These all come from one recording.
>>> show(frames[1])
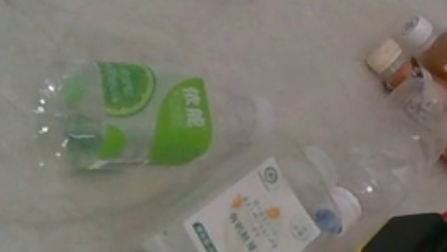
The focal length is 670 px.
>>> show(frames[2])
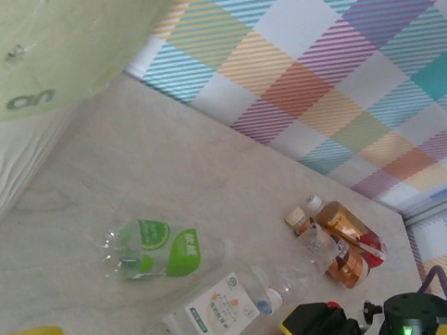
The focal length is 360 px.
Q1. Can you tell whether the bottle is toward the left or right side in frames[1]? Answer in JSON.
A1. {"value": "left"}

